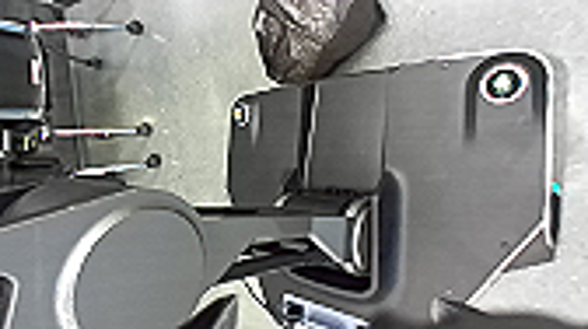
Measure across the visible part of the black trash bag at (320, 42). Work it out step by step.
Physical size: about 26.5 cm
Opposite edges: (260, 42), (362, 42)
Size in pixels = 362 - 260 = 102 px
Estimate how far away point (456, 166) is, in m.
0.485
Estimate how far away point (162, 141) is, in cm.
151.4
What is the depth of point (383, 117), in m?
0.601
